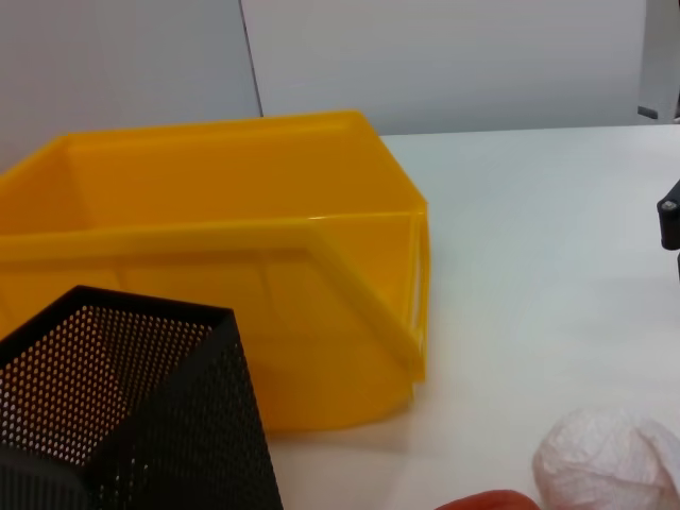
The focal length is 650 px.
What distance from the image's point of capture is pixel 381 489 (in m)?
0.282

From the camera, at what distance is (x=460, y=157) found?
1.991 ft

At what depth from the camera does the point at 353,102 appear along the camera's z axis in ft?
2.383

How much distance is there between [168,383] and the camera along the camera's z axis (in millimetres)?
188

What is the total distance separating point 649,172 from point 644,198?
49 mm

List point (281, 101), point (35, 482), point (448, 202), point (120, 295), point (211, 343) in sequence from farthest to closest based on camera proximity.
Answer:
point (281, 101) > point (448, 202) > point (120, 295) > point (211, 343) > point (35, 482)

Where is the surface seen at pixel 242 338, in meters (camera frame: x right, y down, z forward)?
(-0.039, 0.035, 0.284)

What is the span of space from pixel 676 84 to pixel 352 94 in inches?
17.38

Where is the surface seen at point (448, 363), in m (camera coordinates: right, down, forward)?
(0.062, 0.057, 0.348)

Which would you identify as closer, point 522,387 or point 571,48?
point 522,387

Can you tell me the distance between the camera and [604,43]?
25.77 inches

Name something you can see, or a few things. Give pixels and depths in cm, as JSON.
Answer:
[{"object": "trash can", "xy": [267, 276], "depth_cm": 26.2}]

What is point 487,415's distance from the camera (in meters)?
0.311

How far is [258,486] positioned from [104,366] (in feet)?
0.247

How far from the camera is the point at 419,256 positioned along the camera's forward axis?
0.351 metres

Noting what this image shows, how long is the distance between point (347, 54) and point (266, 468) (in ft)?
1.798

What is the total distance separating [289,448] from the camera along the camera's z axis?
1.019ft
